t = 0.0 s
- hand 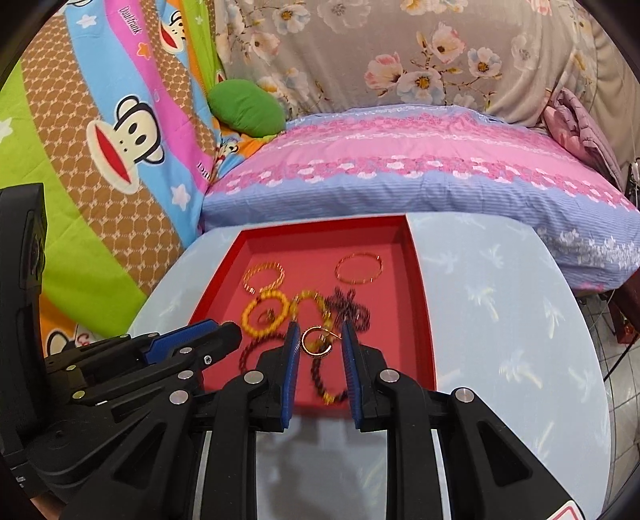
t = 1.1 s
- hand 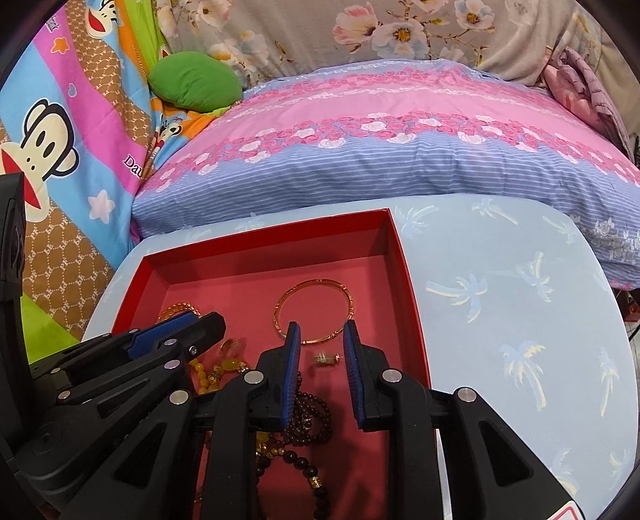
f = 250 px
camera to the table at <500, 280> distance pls 0.161 metres.
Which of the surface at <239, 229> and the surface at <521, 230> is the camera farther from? The surface at <239, 229>.
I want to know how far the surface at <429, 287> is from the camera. 0.176 metres.
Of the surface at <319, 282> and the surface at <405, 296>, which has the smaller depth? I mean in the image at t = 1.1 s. The surface at <405, 296>.
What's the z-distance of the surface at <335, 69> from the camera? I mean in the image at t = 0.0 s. 0.832 metres.
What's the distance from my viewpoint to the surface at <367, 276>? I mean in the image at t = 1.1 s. 0.195 metres.
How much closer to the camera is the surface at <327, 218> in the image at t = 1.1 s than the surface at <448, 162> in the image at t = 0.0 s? 0.277 metres.
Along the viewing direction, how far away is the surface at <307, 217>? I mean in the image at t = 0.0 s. 0.487 metres.
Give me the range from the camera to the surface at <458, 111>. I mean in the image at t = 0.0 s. 0.743 metres.
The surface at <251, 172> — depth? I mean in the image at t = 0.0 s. 0.597 metres.
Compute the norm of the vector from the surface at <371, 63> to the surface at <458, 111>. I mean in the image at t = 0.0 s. 0.421 metres.
